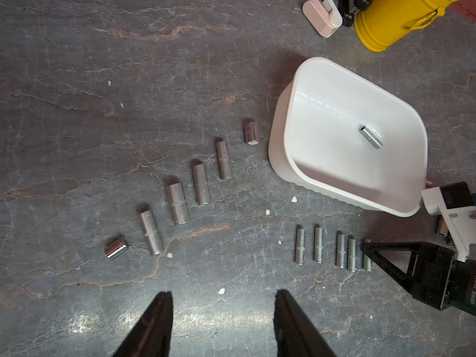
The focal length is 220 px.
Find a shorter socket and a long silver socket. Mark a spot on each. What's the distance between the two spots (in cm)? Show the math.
Shorter socket: pixel (222, 146), depth ~ 29.5 cm
Long silver socket: pixel (176, 189), depth ~ 26.4 cm
Gap across the image ~ 7.6 cm
Depth gap = 29.5 - 26.4 = 3.1 cm
Straight-line distance = sqrt(gap across the image**2 + depth gap**2) = sqrt(7.6**2 + 3.1**2) = 8.2 cm
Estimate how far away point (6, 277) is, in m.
0.219
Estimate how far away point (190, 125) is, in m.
0.297
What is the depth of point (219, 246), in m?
0.289
